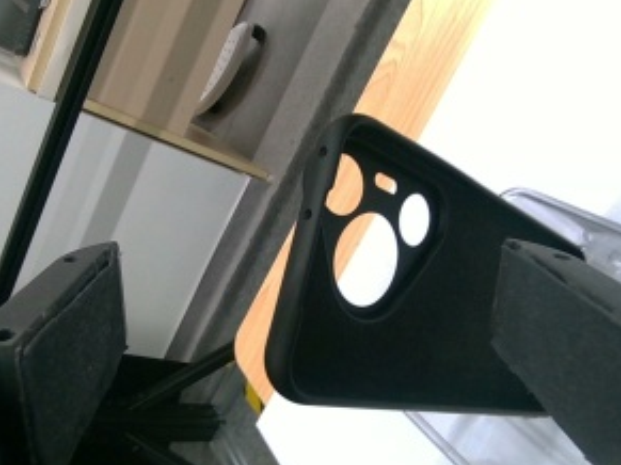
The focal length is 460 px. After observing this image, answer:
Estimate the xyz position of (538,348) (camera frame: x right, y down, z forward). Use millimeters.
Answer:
(42, 22, 91)

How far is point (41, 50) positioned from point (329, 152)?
1174 mm

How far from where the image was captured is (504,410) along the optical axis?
0.19 m

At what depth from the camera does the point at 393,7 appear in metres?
1.31

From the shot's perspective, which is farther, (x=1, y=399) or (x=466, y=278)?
(x=466, y=278)

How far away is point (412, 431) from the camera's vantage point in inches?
10.67

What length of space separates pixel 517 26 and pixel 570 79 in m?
0.05

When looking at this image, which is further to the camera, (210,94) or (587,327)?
(210,94)

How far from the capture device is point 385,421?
0.28 metres

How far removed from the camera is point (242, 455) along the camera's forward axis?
1.32 m

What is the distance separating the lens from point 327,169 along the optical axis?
4.70 inches

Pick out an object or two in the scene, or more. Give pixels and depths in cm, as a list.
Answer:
- black phone case [404, 335]: 14.9 cm

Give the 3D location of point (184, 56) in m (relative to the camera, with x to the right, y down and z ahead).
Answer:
(-0.340, -0.474, 1.219)

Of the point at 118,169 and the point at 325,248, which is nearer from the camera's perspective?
the point at 325,248

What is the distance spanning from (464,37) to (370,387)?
28.8cm

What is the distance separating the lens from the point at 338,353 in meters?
0.13

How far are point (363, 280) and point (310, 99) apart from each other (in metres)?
1.24

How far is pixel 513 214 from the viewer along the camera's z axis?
18.2 centimetres
